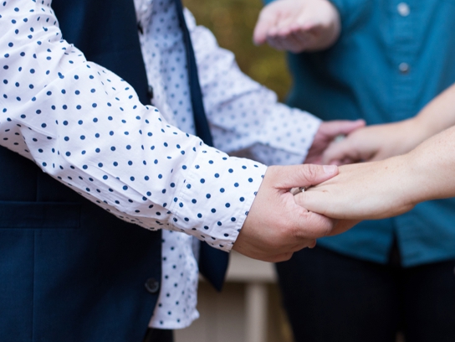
Q1. How wide does the shirt cuff at (217, 199) measure? No need to be exact.
A1. The shirt cuff at (217, 199) is roughly 9 centimeters across.

Q2. Depth estimate for the shirt cuff at (217, 199), please. No need to be exact.
A2. The estimated depth of the shirt cuff at (217, 199) from the camera is 111 centimeters.

